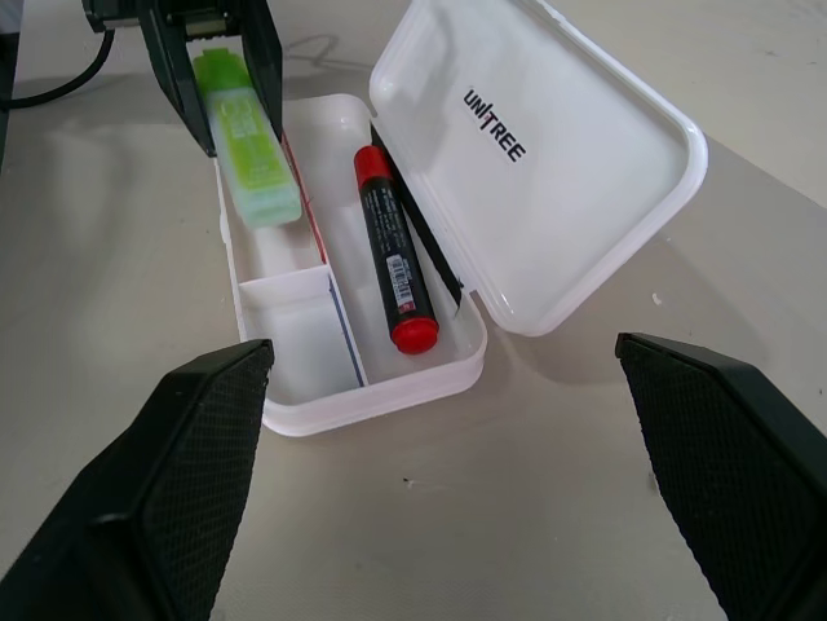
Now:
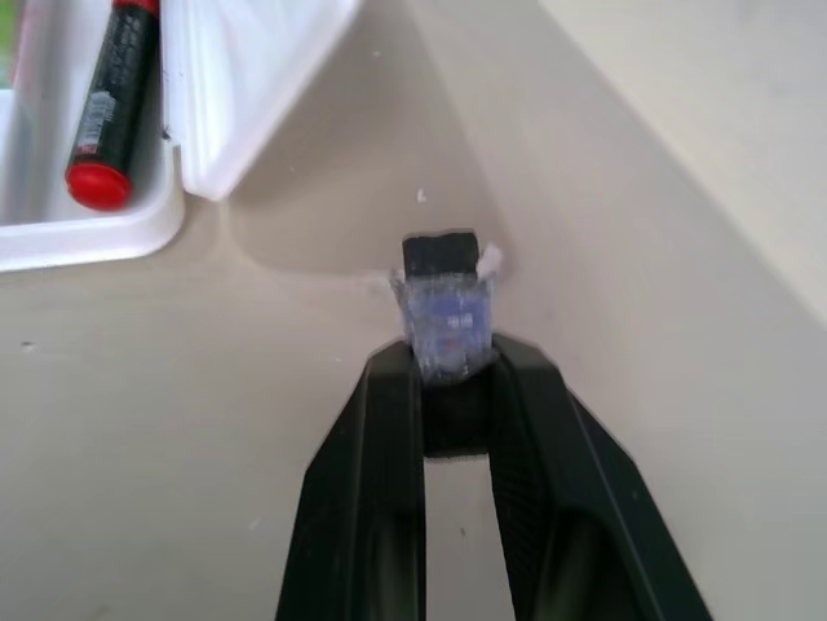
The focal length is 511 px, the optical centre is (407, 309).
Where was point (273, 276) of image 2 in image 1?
[572, 391]
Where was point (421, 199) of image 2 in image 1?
[658, 302]
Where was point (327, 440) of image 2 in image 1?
on the gripper
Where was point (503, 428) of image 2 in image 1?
on the gripper
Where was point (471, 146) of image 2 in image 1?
[682, 252]
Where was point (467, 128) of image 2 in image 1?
[671, 236]
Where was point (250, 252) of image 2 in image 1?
[544, 373]
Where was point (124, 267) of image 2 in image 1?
[451, 399]
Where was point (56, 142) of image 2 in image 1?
[354, 300]
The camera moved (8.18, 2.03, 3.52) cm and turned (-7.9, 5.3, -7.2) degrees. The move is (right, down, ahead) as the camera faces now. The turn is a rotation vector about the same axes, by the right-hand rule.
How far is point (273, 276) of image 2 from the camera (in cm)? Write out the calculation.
Same point in image 1: (572, 391)
Lens distortion: small
With the camera's turn undone = (572, 391) rotated by (7.9, -5.3, 7.2) degrees = (513, 335)
Shift in x = 513 − 273 = 240 px
Pixels from centre = 513 − 407 = 106 px
Depth = (focal length × move right − pixels from centre × move ahead) ÷ shift = (511 × 8.18 − 106 × 3.52) ÷ 240 = (4179.98 − 373.12) ÷ 240 = 3806.86 ÷ 240 = 15.9 cm
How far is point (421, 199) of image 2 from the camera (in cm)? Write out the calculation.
Same point in image 1: (658, 302)
Lens distortion: small
With the camera's turn undone = (658, 302) rotated by (7.9, -5.3, 7.2) degrees = (607, 261)
Shift in x = 607 − 421 = 186 px
Pixels from centre = 607 − 407 = 200 px
Depth = (focal length × move right − pixels from centre × move ahead) ÷ shift = (511 × 8.18 − 200 × 3.52) ÷ 186 = (4179.98 − 704) ÷ 186 = 3475.98 ÷ 186 = 18.7 cm
